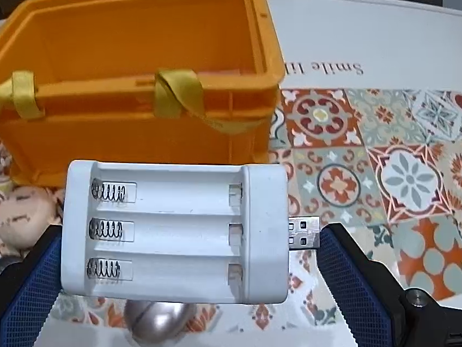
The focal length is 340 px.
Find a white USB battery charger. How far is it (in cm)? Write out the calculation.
Pixel: (145, 230)
Endpoints: (173, 301), (176, 164)
Apparent span = √((176 − 173)² + (301 − 164)²) = 137 px
Real span ≈ 4.6 cm
Depth = focal length × real span ÷ apparent span = 340 × 4.6 ÷ 137 = 11.4 cm
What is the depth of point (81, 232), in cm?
10.2
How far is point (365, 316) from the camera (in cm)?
7.5
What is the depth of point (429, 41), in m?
0.498
